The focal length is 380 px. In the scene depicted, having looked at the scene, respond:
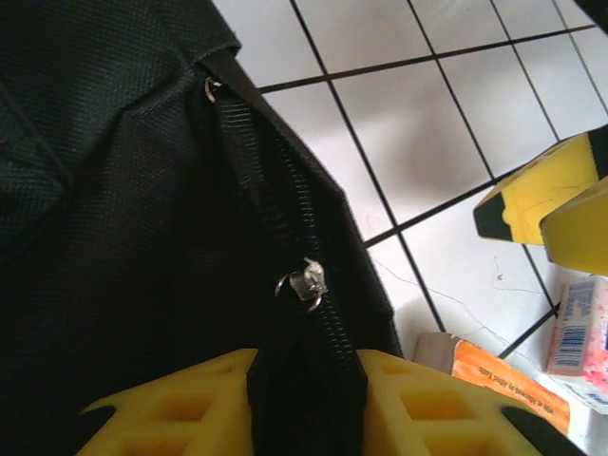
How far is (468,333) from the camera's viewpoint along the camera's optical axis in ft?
0.743

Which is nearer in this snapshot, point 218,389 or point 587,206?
point 218,389

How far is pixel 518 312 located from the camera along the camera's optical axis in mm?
248

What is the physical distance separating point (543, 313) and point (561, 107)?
0.191 metres

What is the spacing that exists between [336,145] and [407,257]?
0.077 meters

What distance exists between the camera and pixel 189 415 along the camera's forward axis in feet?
0.240

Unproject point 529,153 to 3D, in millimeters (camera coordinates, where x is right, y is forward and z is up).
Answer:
(179, 294, 60)

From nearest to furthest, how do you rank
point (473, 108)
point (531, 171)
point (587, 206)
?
point (587, 206), point (531, 171), point (473, 108)

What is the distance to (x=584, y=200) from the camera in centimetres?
9.8

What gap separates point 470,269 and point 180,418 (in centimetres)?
21.2

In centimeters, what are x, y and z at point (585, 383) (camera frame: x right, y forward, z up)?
(17.4, 22.8, -9.4)

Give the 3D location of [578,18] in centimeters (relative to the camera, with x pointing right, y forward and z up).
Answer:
(28.1, 38.0, 21.5)

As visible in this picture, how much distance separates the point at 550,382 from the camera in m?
0.244

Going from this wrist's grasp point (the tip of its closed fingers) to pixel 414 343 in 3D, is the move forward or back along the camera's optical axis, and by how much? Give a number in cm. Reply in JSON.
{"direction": "forward", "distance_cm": 11.5}

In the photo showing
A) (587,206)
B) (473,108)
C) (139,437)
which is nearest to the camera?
(139,437)

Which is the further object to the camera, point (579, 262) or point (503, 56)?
point (503, 56)

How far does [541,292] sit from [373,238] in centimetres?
14.3

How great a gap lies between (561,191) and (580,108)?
9.34 inches

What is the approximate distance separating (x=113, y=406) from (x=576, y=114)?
1.358 feet

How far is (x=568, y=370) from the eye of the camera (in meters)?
0.232

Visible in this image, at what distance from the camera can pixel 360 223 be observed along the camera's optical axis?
0.211 metres

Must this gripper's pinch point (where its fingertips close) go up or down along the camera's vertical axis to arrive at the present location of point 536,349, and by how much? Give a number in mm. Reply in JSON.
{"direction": "down", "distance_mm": 45}

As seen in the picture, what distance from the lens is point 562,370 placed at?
9.23 inches

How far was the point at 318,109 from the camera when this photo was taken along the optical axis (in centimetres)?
21.6

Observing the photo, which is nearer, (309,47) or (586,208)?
(586,208)

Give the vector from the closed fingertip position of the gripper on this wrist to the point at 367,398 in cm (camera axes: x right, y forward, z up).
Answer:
(1.2, -1.7, 0.0)

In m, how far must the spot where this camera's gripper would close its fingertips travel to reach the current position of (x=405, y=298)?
0.132
